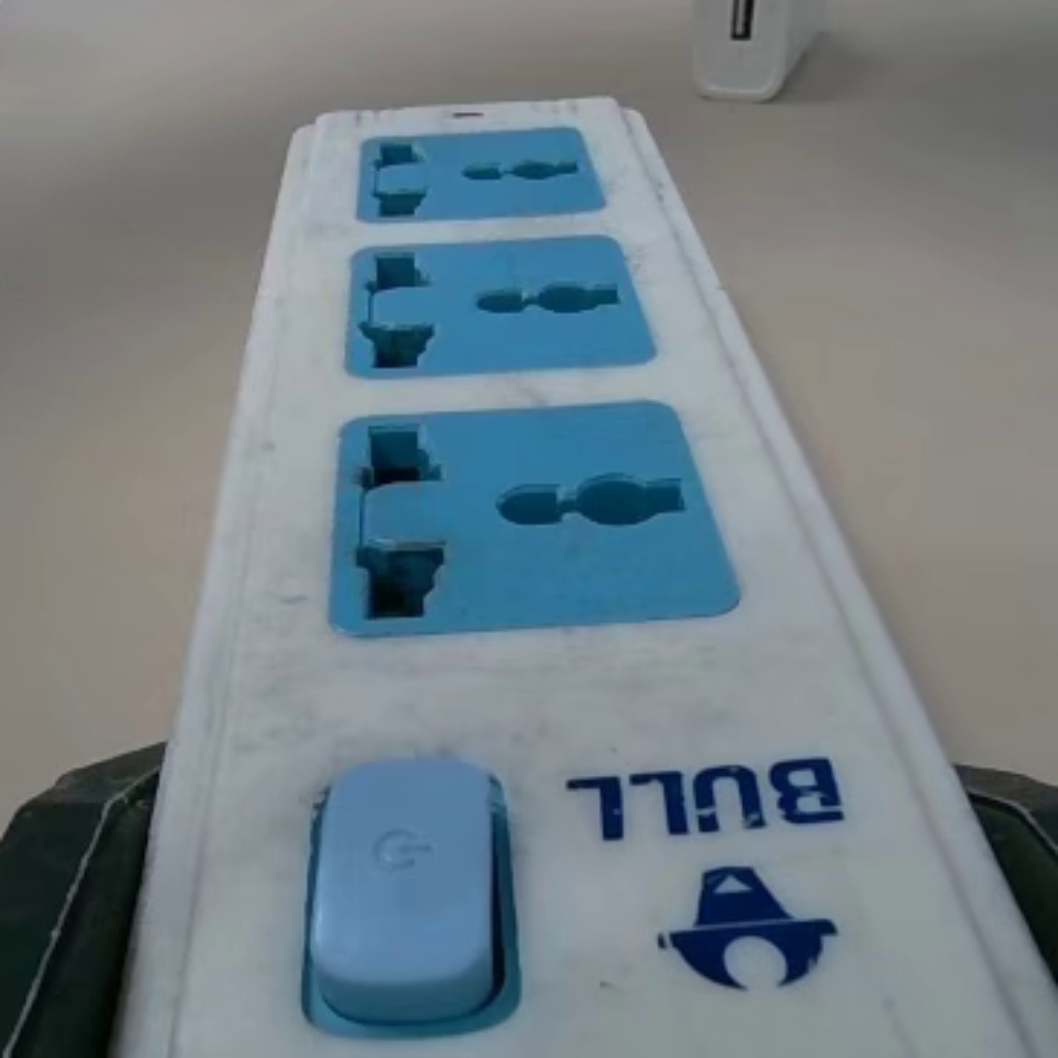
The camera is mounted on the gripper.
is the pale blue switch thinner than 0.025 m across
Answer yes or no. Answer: yes
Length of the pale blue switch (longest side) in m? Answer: 0.016 m
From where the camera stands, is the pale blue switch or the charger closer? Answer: the pale blue switch
